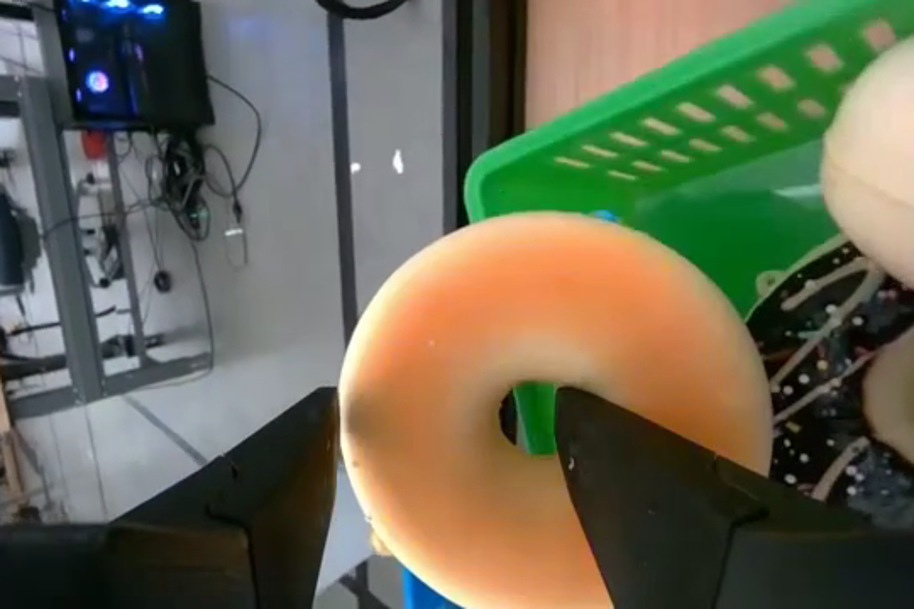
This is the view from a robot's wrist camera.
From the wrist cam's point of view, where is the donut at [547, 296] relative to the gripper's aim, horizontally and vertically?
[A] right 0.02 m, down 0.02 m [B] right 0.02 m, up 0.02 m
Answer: B
